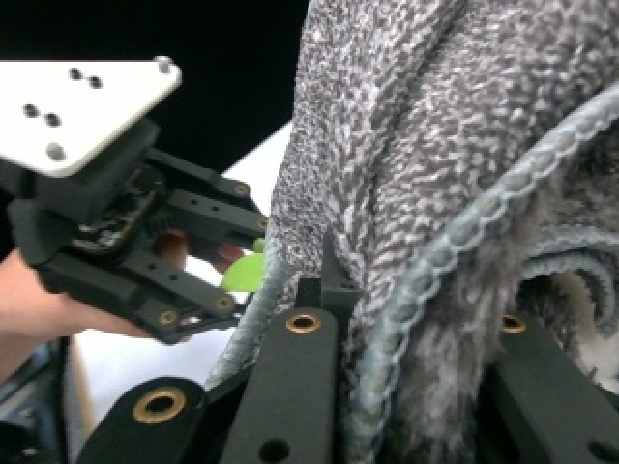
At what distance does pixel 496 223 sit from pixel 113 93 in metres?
0.134

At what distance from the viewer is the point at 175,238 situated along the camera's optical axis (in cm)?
21.7

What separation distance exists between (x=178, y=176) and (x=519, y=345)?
0.176 m

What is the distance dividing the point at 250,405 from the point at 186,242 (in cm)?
17.3

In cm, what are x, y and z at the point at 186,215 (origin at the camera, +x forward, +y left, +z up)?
(19.7, 5.5, 0.8)

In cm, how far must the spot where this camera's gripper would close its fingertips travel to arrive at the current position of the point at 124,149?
10.2

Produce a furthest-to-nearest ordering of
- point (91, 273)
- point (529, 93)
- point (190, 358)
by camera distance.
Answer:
point (190, 358)
point (91, 273)
point (529, 93)

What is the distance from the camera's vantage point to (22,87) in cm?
13.5

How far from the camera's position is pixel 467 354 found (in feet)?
0.204

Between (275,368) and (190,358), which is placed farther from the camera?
(190,358)

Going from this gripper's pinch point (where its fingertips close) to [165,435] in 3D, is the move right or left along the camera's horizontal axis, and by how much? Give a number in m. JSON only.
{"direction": "left", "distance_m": 0.037}

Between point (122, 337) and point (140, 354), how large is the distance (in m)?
0.037

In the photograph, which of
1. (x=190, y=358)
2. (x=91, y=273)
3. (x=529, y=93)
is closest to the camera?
(x=529, y=93)

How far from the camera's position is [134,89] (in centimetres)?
14.8

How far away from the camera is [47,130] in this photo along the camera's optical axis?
0.436 ft

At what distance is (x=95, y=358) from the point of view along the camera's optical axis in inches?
16.70

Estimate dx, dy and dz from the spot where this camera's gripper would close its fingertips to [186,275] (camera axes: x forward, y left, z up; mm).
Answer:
(70, 69, -12)

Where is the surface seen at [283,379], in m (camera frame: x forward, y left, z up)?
(0.062, 0.004, -0.021)

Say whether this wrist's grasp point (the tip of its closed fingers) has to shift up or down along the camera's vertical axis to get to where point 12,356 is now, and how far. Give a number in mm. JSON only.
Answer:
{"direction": "down", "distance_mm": 62}

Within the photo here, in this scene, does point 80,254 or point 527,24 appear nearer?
point 527,24

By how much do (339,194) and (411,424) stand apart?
0.134 ft

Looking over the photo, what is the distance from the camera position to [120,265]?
174mm

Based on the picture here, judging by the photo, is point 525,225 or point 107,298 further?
point 107,298

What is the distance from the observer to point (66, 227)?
6.75 inches

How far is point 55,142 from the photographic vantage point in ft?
0.434

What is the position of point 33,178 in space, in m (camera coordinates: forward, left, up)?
(0.153, 0.094, 0.018)

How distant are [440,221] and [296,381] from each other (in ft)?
0.104
